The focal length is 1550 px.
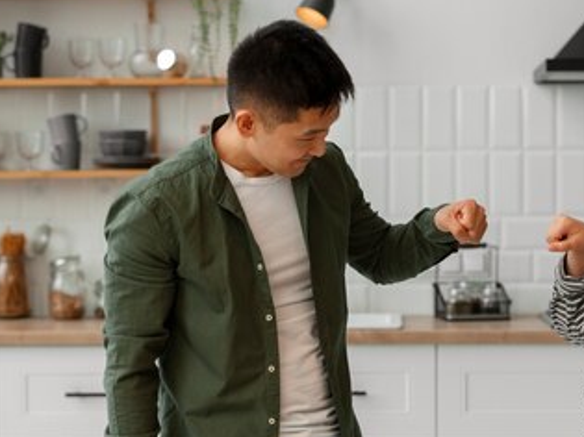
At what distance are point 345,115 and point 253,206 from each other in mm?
2191

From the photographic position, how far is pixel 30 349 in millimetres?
4277

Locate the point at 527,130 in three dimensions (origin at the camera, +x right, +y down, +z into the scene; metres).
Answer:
(0.73, -0.27, 4.81)

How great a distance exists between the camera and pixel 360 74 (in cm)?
484

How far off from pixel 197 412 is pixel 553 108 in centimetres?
247

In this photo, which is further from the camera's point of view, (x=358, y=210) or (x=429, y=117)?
(x=429, y=117)

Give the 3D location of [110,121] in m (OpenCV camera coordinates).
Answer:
(-0.57, -0.31, 4.90)

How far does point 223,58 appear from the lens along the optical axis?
15.8 ft

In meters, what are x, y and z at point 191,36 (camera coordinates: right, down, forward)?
(-0.31, -0.57, 4.85)

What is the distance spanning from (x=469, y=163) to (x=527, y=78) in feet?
1.05

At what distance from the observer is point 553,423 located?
4179mm

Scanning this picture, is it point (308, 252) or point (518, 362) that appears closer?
point (308, 252)

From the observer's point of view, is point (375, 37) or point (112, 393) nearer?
point (112, 393)

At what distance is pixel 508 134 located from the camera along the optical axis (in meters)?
4.82

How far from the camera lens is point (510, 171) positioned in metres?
4.82

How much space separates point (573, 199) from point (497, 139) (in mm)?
301

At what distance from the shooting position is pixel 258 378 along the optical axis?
2.64m

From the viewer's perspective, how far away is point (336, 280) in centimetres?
273

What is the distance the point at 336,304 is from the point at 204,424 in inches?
12.3

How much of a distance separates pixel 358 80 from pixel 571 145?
0.69 metres

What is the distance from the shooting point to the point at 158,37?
190 inches
